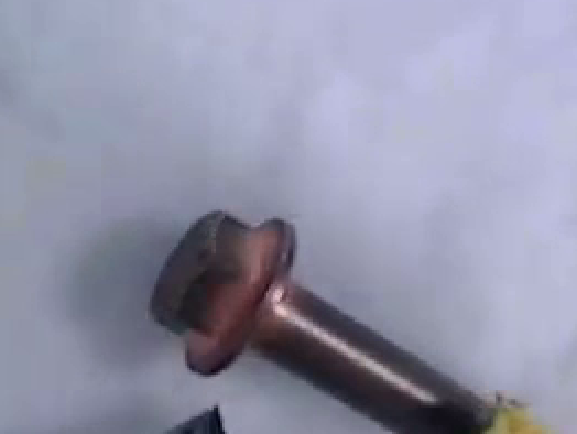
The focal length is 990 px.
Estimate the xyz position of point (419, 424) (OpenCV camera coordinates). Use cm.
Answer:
(1.6, 2.5, 11.8)

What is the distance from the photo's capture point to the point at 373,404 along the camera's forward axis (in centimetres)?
11.6

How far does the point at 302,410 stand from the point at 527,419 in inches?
1.07

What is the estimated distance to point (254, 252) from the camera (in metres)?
0.105

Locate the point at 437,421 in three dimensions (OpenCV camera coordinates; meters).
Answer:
(0.018, 0.025, 0.119)

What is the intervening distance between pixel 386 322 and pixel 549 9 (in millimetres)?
44

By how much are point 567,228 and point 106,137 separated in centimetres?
5.9

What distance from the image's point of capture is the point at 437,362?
0.414 feet

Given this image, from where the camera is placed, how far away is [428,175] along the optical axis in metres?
0.124

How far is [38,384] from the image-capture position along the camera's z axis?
11.7cm

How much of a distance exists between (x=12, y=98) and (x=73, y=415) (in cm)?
3.8

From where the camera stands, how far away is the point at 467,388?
0.127m

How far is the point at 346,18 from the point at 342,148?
16 millimetres

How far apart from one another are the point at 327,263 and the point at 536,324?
0.095ft

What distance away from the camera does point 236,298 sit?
105 millimetres

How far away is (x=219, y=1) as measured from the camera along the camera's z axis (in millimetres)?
118

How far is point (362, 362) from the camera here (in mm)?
113

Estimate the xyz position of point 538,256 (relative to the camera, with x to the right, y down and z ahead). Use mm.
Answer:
(32, 5, 127)
